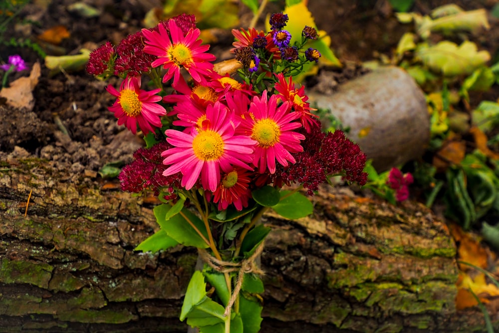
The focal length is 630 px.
Operator: For my lab report, what is the width of the yellow flower center located at 208,145? Tell me briefly.
Robot: 0.020 meters wide.
Operator: For my lab report, what is the width of the knotted twine? Tell me briefly.
Robot: 0.049 meters wide.
Operator: For my lab report, what is the width of the green foliage located at 182,226? Tell me briefly.
Robot: 0.023 meters wide.
Operator: Which one is more in the foreground, the yellow flower center located at 208,145 or the knotted twine? Tell me briefly.
Robot: the yellow flower center
Operator: When you look at this photo, can you tell me which of the two, the green foliage located at 182,226 or the pink daisy flower located at 207,150, is positioned farther away from the camera that took it? Tell me briefly.
Robot: Farther: the green foliage
